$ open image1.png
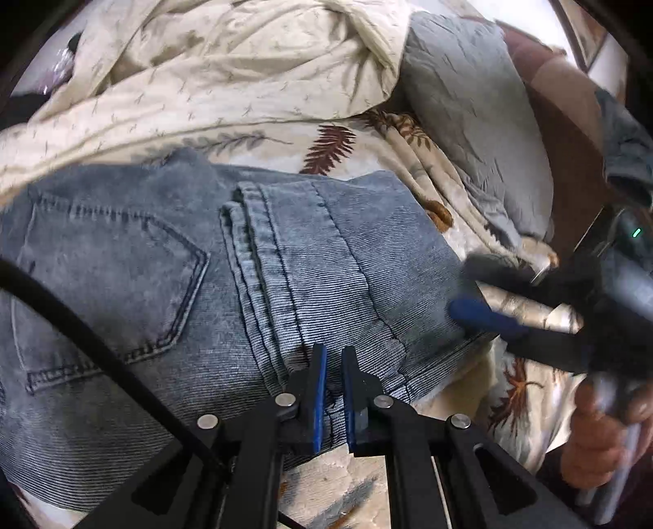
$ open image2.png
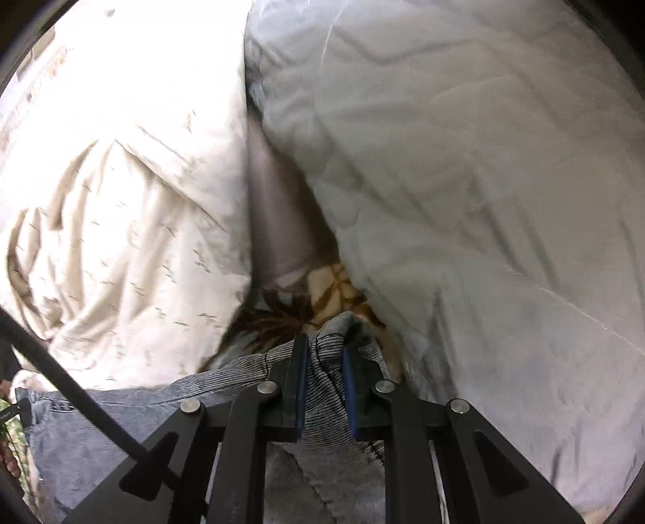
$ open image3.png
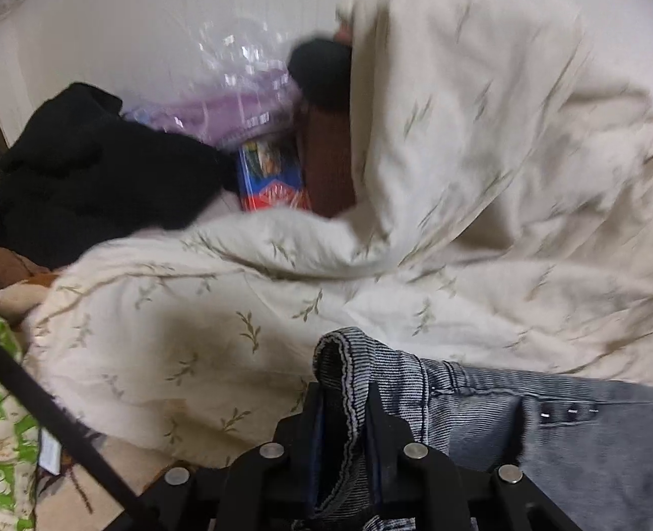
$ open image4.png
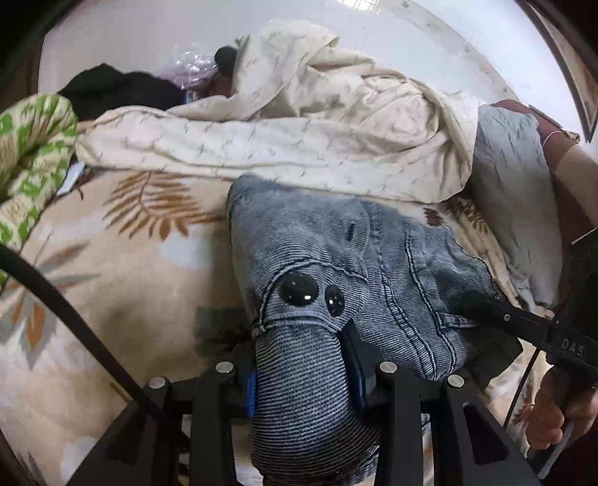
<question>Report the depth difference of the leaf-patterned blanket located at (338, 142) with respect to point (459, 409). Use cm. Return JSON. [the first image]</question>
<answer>{"answer_cm": 15.6}</answer>
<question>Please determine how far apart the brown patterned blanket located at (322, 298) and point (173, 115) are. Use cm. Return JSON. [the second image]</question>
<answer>{"answer_cm": 22.9}</answer>
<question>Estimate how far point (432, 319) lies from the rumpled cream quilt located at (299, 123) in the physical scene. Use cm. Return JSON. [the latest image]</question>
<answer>{"answer_cm": 37.0}</answer>
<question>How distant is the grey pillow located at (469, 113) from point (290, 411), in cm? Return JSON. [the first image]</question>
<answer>{"answer_cm": 53.4}</answer>
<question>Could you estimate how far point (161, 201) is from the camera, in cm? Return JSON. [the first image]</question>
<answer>{"answer_cm": 14.1}</answer>
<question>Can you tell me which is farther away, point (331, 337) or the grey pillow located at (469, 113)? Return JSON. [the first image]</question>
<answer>{"answer": "grey pillow located at (469, 113)"}</answer>
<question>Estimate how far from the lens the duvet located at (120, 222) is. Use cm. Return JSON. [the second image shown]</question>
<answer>{"answer_cm": 24.0}</answer>
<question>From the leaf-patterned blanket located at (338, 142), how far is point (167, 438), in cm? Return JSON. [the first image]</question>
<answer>{"answer_cm": 37.0}</answer>
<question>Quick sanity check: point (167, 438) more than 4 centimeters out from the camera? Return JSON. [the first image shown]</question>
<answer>{"answer": true}</answer>
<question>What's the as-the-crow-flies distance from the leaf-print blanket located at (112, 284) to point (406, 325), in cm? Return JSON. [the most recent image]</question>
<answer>{"answer_cm": 21.7}</answer>
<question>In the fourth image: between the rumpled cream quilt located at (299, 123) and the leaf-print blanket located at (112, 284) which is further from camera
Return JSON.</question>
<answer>{"answer": "rumpled cream quilt"}</answer>
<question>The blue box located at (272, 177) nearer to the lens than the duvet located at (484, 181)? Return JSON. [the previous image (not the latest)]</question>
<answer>{"answer": false}</answer>
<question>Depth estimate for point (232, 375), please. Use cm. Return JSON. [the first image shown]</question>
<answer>{"answer_cm": 10.9}</answer>
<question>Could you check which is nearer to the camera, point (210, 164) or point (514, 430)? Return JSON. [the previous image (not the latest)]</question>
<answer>{"answer": "point (514, 430)"}</answer>
